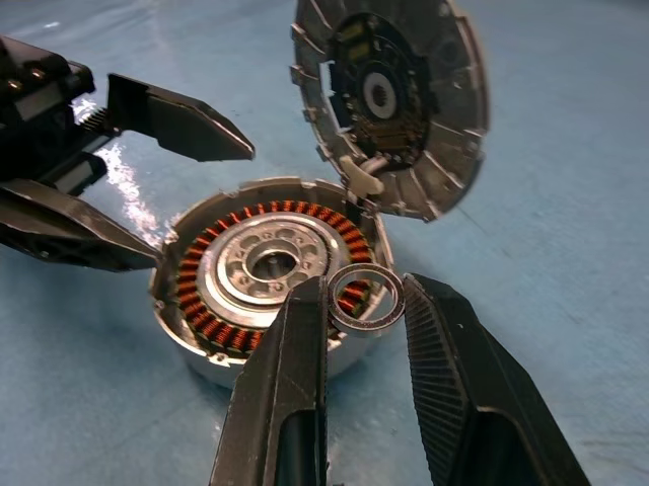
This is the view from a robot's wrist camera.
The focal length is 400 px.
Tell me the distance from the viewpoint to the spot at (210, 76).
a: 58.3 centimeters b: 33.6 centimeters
b
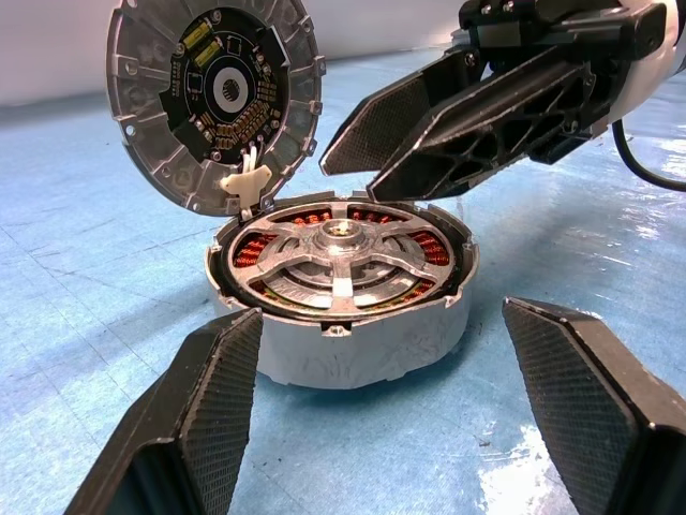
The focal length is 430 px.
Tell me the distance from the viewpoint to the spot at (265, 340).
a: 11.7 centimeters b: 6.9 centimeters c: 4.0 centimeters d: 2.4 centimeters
a
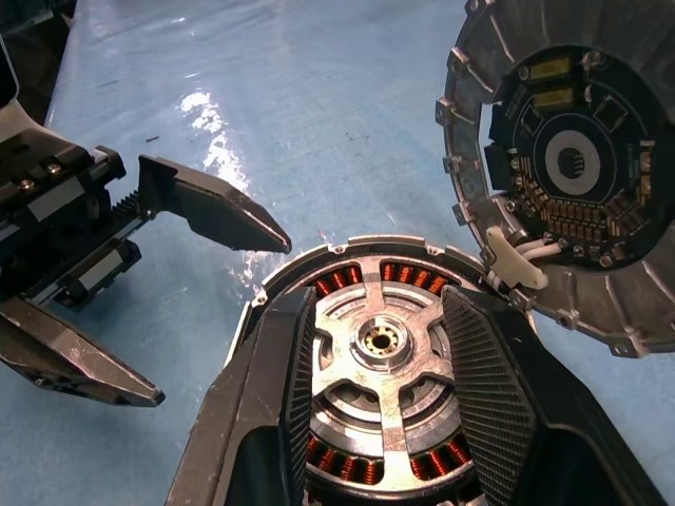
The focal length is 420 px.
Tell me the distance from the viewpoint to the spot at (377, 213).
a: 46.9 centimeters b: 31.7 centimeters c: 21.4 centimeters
c
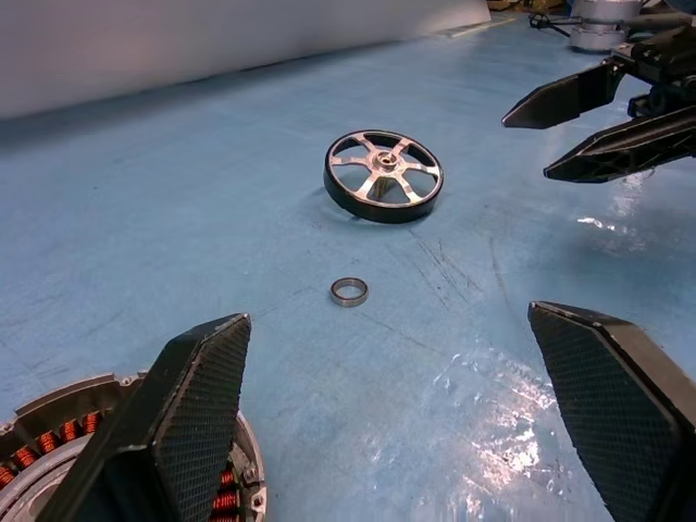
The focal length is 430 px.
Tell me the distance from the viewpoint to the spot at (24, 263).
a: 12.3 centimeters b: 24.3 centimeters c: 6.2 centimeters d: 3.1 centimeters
b
